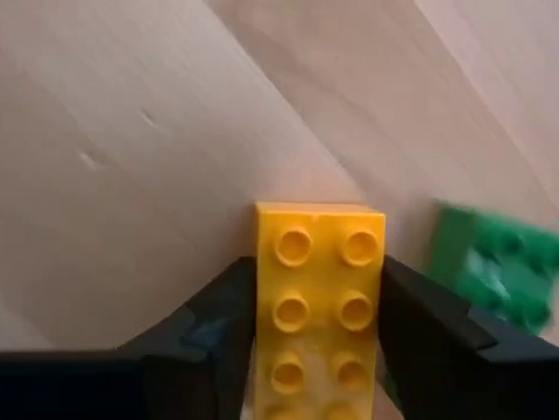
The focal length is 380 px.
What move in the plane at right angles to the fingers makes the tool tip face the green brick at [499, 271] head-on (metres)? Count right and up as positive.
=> [0.047, 0.006]
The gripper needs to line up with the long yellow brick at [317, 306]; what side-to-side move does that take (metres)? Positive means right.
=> -0.002
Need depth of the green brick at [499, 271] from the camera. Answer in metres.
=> 0.100
